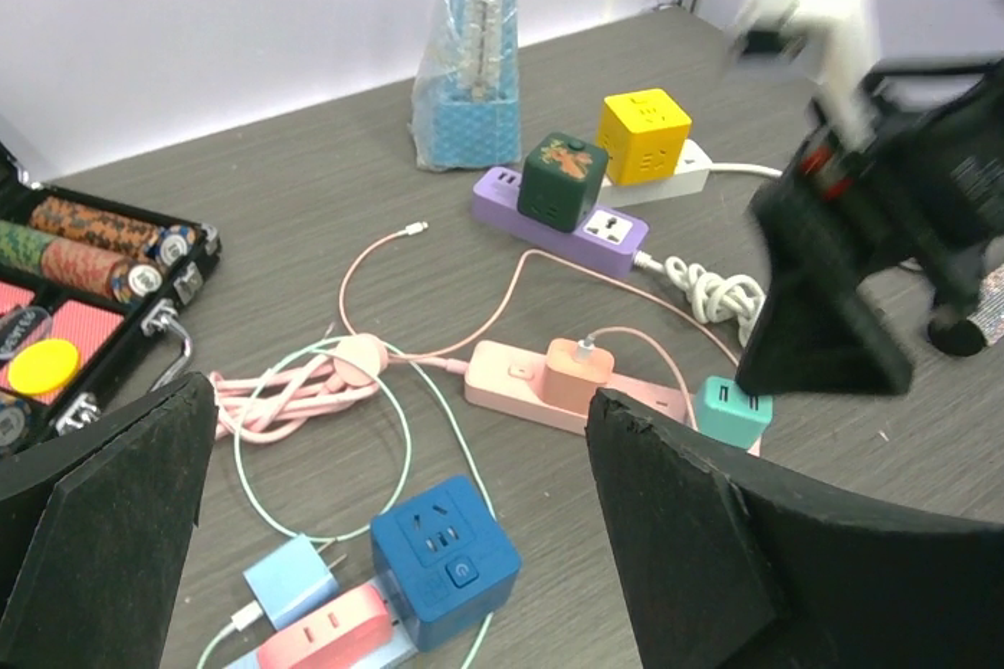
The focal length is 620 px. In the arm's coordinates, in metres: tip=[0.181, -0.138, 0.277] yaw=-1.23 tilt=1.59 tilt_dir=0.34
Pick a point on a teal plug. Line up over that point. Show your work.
Teal plug: pixel (734, 413)
Spot straight below the gripper: (413, 630)
Offset right in the image ≈ 0.195 m
Offset up in the image ≈ 0.123 m
Image right, in the arm's axes = (cos(yaw), sin(yaw)) = (cos(-1.23), sin(-1.23)) = (0.334, -0.942)
Image up, in the arm's axes = (-sin(yaw), cos(yaw)) = (0.942, 0.334)
Move = offset right · image right + offset up · image up = 0.195 · (0.334, -0.942) + 0.123 · (0.942, 0.334) = (0.181, -0.143) m
Target = tip + move = (0.181, -0.138) + (0.181, -0.143) = (0.362, -0.281) m
Length of the move = √(0.181² + (-0.143)²) = 0.231 m
Already lined up (within 0.02 m)? 0.231 ≥ 0.02, so no
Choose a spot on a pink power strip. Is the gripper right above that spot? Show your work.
Pink power strip: pixel (505, 373)
Spot straight below the gripper: (413, 630)
Offset right in the image ≈ 0.066 m
Offset up in the image ≈ 0.187 m
Image right, in the arm's axes = (cos(yaw), sin(yaw)) = (cos(-1.23), sin(-1.23)) = (0.334, -0.942)
Image up, in the arm's axes = (-sin(yaw), cos(yaw)) = (0.942, 0.334)
Move = offset right · image right + offset up · image up = 0.066 · (0.334, -0.942) + 0.187 · (0.942, 0.334) = (0.198, 0.000) m
Target = tip + move = (0.181, -0.138) + (0.198, 0.000) = (0.379, -0.138) m
Length of the move = √(0.198² + 0.000²) = 0.198 m
Lined up (within 0.02 m)? 0.198 ≥ 0.02, so no
